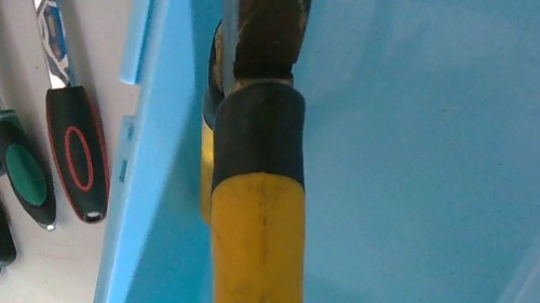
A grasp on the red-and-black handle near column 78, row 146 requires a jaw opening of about 0.02 metres.
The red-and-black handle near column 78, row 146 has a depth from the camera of 0.20 metres.
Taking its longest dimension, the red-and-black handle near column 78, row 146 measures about 0.07 metres.
